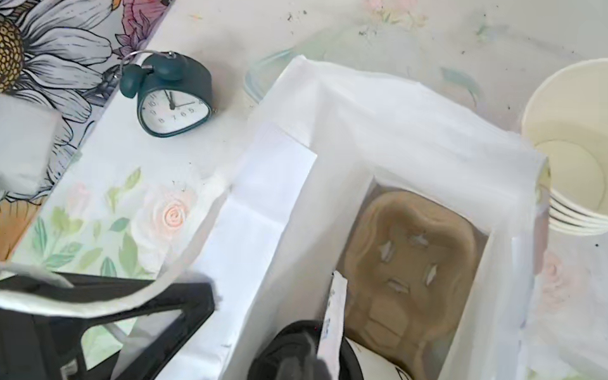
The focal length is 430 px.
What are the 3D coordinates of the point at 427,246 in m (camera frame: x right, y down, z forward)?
(0.115, 0.047, 0.407)

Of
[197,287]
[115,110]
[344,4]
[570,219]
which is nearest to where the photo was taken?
[197,287]

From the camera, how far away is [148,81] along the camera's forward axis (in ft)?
1.48

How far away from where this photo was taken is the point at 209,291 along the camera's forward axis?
234 millimetres

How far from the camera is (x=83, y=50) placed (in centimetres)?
55.1

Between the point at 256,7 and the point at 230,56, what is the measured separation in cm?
7.2

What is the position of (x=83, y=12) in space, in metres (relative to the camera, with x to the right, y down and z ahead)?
(-0.286, -0.215, 0.528)

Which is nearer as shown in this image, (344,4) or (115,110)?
(344,4)

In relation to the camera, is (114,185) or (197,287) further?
(114,185)

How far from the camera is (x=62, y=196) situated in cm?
55.6

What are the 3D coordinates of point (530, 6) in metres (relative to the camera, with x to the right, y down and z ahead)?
(0.243, -0.185, 0.438)

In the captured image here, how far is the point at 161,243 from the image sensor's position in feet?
1.64

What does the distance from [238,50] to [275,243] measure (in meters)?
0.35

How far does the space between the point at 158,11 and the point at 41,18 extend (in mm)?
166

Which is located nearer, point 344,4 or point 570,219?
point 570,219

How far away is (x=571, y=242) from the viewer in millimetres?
385

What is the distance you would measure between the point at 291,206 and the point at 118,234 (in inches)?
13.73

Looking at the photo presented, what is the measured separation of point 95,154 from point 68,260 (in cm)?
12.5

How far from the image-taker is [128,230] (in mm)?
516

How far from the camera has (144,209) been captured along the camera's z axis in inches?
20.32

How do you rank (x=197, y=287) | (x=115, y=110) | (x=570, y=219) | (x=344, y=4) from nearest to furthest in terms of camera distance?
(x=197, y=287) < (x=570, y=219) < (x=344, y=4) < (x=115, y=110)

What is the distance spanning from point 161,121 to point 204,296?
0.32m

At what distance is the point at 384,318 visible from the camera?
1.337 ft
